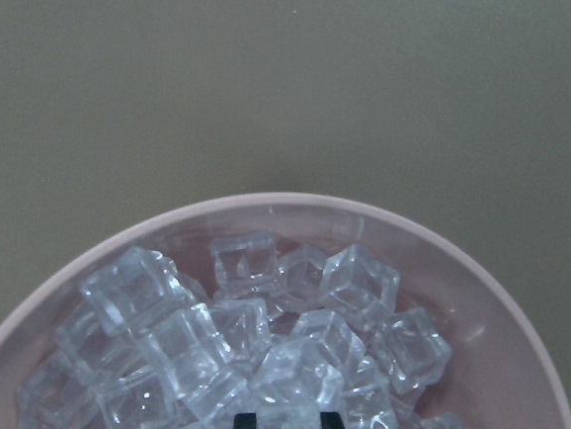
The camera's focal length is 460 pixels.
[request] open gripper how much for the ice near <409, 350>?
[reply] ~2.6 cm
[request] Estimate how far from the lens the ice near <409, 350> is.
[reply] ~18.3 cm
